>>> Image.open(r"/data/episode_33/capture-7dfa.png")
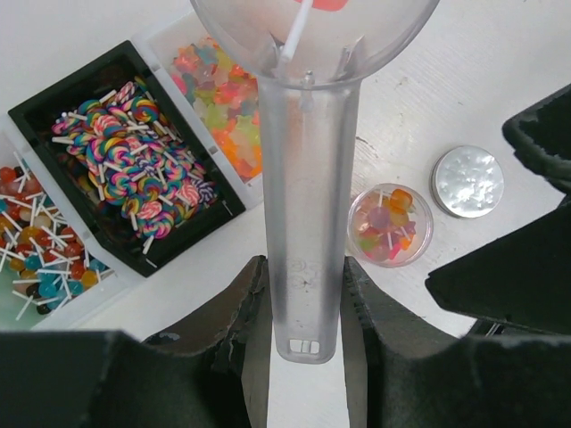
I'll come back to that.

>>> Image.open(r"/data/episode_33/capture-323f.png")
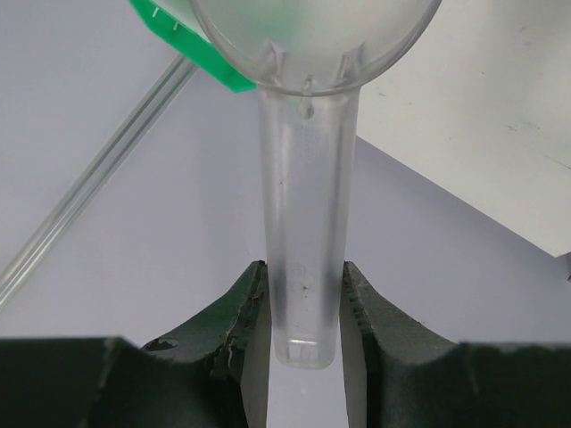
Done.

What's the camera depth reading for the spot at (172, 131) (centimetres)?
72.9 cm.
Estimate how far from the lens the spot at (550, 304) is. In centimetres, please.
47.3 cm.
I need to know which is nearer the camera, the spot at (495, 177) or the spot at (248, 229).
The spot at (495, 177).
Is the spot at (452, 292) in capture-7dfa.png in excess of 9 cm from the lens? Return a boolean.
True
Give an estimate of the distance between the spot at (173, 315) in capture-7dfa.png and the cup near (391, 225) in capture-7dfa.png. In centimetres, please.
25.0 cm.
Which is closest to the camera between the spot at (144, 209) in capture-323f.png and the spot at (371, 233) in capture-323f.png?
The spot at (371, 233) in capture-323f.png.
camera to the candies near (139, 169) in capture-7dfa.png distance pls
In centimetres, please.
39.9 cm.
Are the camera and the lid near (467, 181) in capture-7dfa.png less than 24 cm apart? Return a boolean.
False
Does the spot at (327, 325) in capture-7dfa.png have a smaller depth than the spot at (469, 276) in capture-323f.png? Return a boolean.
True
